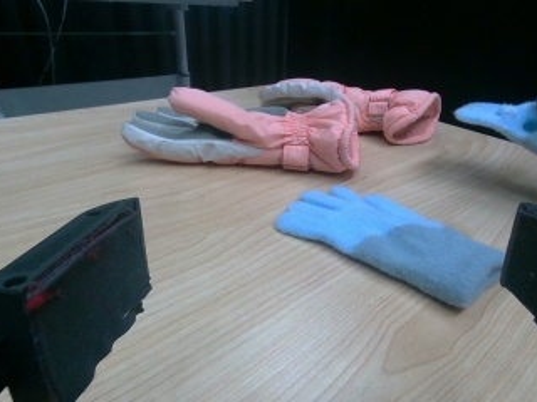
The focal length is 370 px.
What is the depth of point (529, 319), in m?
0.180
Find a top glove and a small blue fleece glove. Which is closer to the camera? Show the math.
Top glove: pixel (398, 113), depth ≈ 37.9 cm
Small blue fleece glove: pixel (375, 230), depth ≈ 22.2 cm
Comparison: 22.2 < 37.9
Closer: small blue fleece glove
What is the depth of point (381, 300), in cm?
18.8
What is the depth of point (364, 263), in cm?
21.3
